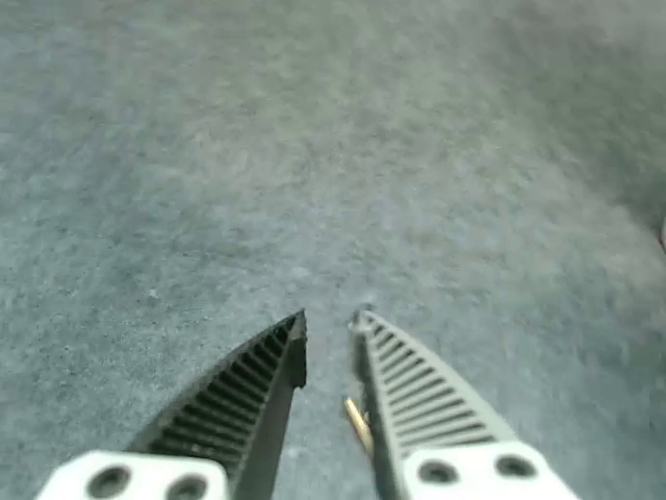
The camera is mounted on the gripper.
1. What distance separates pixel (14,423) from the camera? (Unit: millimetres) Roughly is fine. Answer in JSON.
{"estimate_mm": 249}
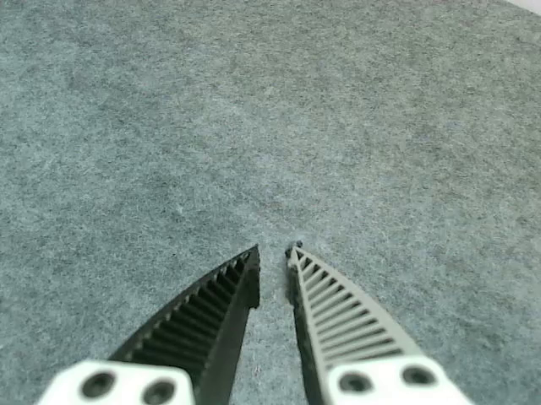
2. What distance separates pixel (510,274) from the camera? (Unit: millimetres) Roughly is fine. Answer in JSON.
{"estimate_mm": 225}
